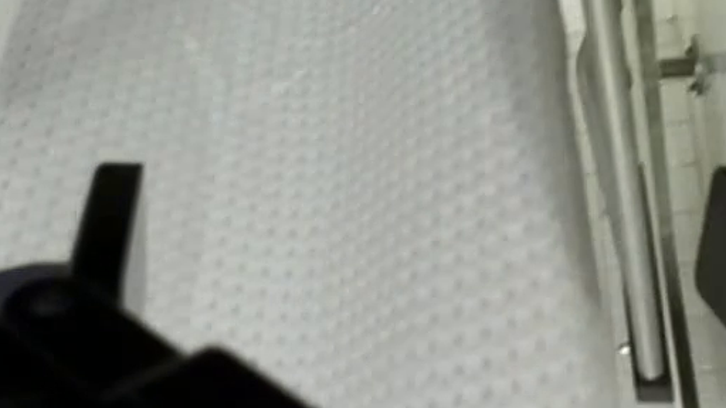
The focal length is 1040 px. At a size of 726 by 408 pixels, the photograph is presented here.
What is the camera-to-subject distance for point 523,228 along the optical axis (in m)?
0.347

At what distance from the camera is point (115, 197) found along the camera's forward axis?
0.141 meters

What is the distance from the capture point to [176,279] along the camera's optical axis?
389 millimetres

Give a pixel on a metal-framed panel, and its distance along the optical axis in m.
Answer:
(611, 51), 0.732 m

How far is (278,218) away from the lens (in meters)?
0.418

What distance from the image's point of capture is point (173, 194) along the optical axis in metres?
0.402

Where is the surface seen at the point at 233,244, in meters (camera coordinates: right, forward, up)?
(-0.051, 0.406, -0.016)

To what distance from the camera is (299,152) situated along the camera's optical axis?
0.436m

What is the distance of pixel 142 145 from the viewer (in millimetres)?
401

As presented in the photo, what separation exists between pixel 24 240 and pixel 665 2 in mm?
528

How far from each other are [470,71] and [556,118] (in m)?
0.042

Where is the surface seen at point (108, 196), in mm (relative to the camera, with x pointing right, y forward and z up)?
(-35, 142, 1)

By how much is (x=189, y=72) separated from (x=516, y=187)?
0.507 ft

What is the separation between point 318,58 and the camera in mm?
467

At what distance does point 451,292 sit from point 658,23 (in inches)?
18.69
